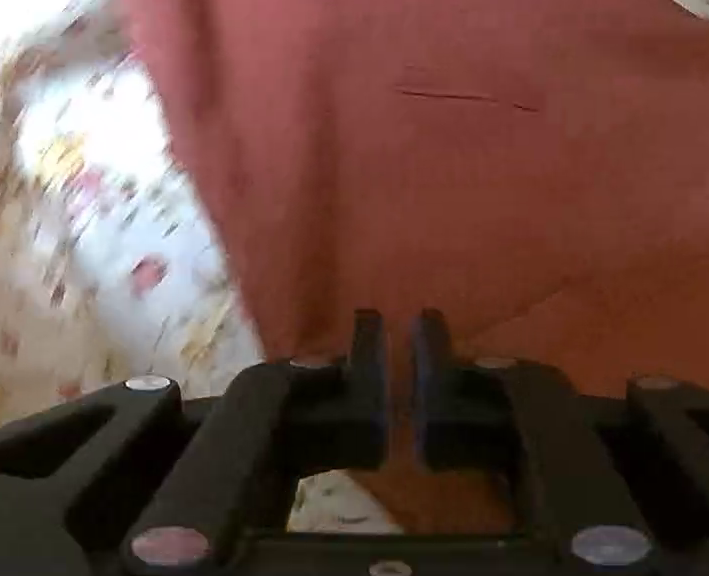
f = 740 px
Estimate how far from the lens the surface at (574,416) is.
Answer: It's 8.1 centimeters away.
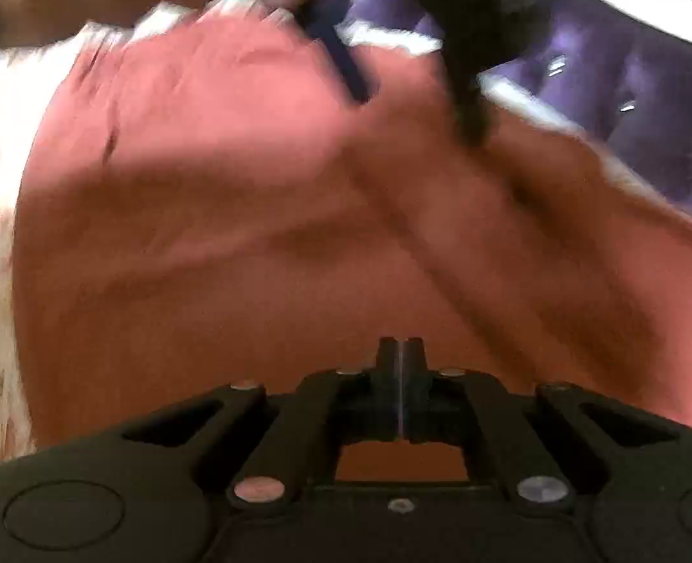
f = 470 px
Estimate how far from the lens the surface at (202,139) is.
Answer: It's 30.0 centimeters away.
